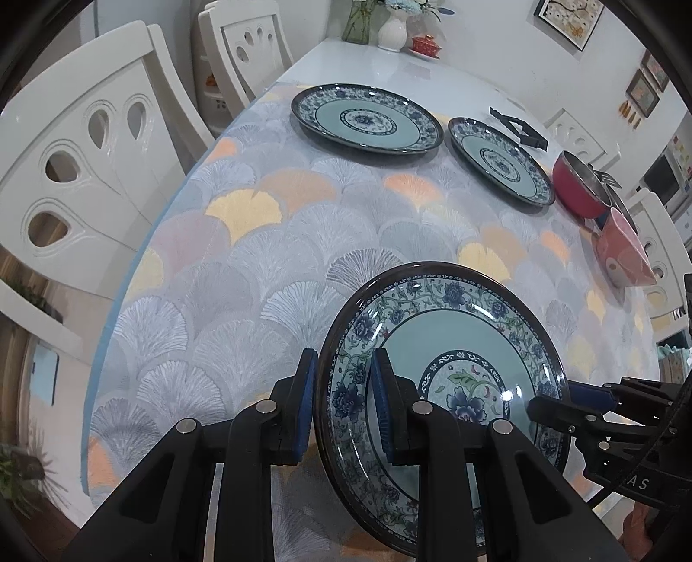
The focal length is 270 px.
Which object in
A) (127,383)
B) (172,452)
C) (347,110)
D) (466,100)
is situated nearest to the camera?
(172,452)

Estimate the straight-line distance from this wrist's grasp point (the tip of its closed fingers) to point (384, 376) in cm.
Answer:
3.7

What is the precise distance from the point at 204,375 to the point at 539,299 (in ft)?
0.860

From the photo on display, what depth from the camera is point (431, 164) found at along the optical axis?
0.797ft

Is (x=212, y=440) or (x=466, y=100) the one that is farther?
(x=466, y=100)

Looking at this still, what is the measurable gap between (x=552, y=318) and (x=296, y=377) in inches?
8.88

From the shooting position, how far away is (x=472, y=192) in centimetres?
23.6

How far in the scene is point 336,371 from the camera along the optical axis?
0.375ft

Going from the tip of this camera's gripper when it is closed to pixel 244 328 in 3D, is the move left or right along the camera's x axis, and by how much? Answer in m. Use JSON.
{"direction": "left", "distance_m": 0.055}

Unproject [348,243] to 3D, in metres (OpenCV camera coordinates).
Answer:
(0.004, -0.030, 0.178)

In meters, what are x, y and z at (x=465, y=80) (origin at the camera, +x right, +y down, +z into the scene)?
(0.389, -0.661, 0.581)

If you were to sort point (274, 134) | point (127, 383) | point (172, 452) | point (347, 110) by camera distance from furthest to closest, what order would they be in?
1. point (347, 110)
2. point (274, 134)
3. point (127, 383)
4. point (172, 452)

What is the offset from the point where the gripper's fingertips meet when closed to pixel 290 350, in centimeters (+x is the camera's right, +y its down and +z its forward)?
(-2.8, -0.1, 1.0)

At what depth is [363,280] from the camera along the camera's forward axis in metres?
0.167

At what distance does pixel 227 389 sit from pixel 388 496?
0.318ft

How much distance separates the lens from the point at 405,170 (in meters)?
0.228

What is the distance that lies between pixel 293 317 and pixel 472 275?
11.9cm

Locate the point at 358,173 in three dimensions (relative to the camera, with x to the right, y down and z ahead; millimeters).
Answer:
(14, -99, 214)

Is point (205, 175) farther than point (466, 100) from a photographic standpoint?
No

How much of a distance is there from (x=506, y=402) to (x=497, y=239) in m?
0.146

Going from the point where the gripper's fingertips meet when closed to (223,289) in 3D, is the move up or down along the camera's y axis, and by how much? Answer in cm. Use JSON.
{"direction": "up", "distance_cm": 3.4}

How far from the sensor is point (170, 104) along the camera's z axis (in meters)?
0.242

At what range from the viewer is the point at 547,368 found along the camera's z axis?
141 mm

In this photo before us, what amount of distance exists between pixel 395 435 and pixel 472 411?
0.287ft

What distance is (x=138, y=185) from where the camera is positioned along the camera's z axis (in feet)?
0.760

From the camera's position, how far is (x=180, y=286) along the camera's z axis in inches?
5.60

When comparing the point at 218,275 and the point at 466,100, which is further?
the point at 466,100
